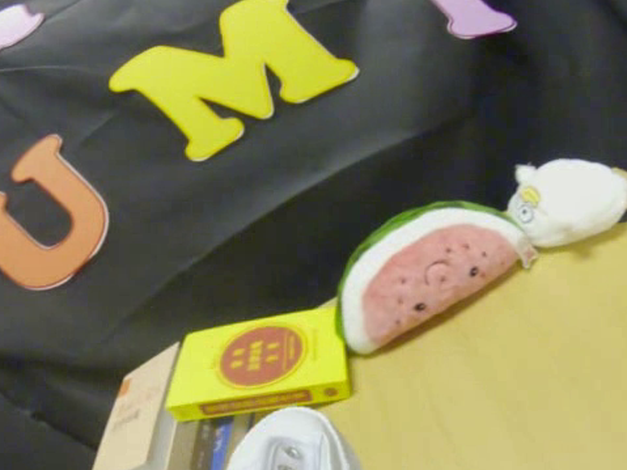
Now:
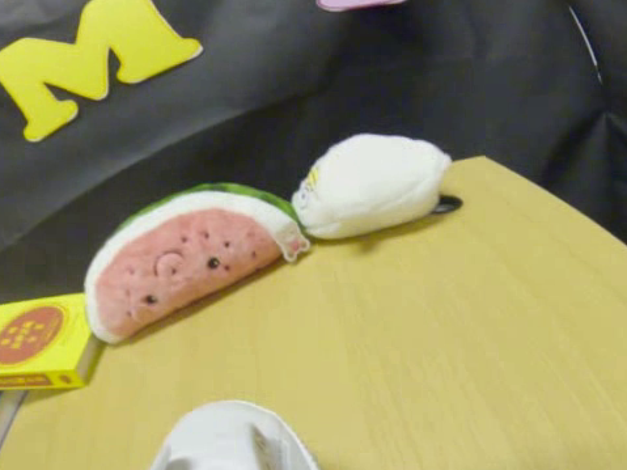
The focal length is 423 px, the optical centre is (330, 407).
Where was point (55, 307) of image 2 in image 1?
[281, 325]
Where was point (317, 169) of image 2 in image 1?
[530, 189]
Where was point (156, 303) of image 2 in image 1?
[424, 310]
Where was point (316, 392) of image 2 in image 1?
[622, 368]
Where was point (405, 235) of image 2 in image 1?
[606, 242]
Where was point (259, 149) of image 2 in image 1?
[432, 170]
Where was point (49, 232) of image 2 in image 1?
[225, 257]
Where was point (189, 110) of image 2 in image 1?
[362, 132]
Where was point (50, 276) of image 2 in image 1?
[232, 301]
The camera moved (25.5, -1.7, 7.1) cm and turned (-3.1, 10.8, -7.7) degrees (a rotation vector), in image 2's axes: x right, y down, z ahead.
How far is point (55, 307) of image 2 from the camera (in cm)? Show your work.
Same point in image 1: (281, 325)
Lens distortion: too large to triangulate
Estimated depth ≈ 52.6 cm
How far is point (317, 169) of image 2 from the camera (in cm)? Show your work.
Same point in image 1: (530, 189)
Lens distortion: too large to triangulate
Estimated depth ≈ 42.7 cm
